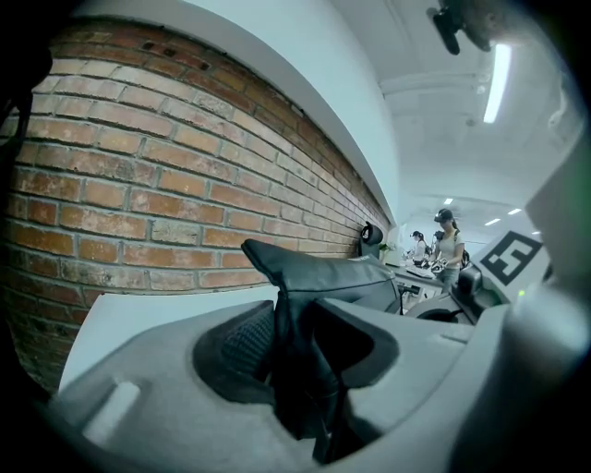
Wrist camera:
Depth estimate for the point at (206, 138), please. Tell me briefly. Answer: Looks like 27.5 centimeters.
What distance separates the point at (326, 239) from the camera? Tell me briefly. Answer: Looks like 73.2 centimeters.
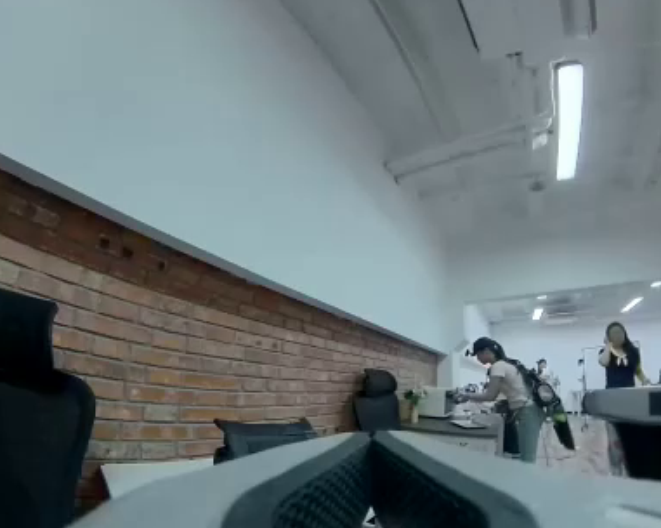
Depth estimate for the point at (531, 334), please. Tell me briefly. Answer: Looks like 434.1 centimeters.
What distance separates the point at (313, 87) from the camera? Tell me briefly. Answer: Looks like 149.3 centimeters.
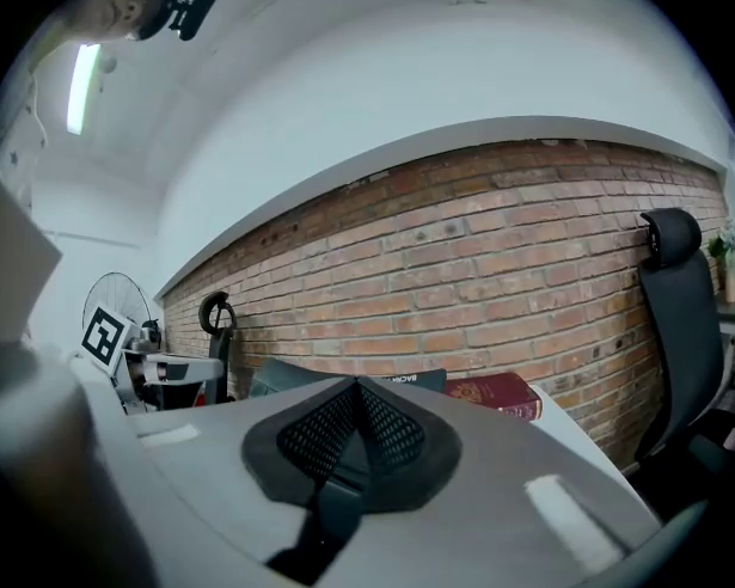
Depth estimate for the point at (424, 301), please. Tell me briefly. Answer: Looks like 47.8 centimeters.
What distance separates the point at (193, 285) from the camera? Tell me briefly. Answer: Looks like 105.0 centimeters.
